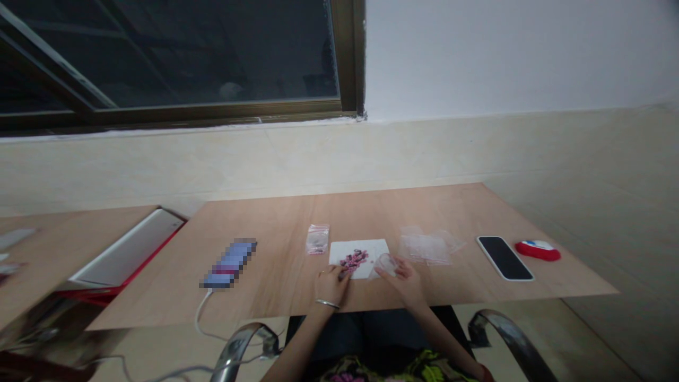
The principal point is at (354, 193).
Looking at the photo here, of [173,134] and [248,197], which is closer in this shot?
[173,134]

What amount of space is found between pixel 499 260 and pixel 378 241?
32.4cm

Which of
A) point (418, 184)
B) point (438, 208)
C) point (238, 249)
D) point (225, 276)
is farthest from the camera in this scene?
point (418, 184)

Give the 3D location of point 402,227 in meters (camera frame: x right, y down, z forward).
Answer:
(0.160, 0.151, 0.575)

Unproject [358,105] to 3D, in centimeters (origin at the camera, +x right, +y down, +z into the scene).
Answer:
(1.2, -32.7, 48.6)

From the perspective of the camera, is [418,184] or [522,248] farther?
[418,184]

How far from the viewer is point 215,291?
44.9 cm

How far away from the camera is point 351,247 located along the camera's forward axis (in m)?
0.53

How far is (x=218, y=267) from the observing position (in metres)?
0.49

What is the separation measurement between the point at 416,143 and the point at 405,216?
335mm

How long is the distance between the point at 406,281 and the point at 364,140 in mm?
511

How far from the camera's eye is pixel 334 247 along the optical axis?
0.53m

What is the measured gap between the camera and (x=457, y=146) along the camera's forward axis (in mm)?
594

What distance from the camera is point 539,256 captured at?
0.45 m

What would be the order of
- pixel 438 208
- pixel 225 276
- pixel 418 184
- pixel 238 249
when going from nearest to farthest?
pixel 225 276, pixel 238 249, pixel 438 208, pixel 418 184

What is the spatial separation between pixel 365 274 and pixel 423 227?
10.43 inches

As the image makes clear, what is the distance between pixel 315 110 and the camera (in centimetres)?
48.8

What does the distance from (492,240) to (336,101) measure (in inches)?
27.36

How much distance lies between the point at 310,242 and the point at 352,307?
245 millimetres

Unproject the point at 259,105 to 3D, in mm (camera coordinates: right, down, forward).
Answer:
(-257, -316, 471)

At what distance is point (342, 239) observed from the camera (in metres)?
0.56

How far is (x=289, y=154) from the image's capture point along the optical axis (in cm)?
58.0
